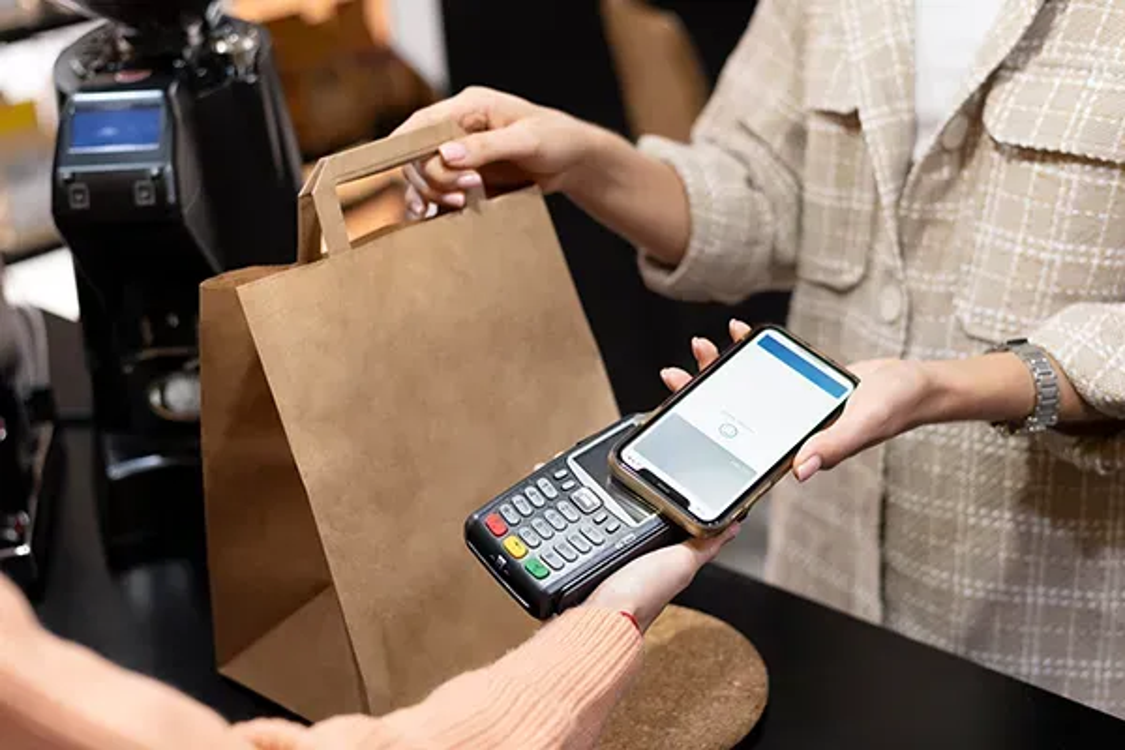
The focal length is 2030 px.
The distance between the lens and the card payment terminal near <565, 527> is 1.19m.
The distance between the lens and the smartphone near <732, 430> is 1.22m.
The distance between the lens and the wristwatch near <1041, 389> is 1.30m.
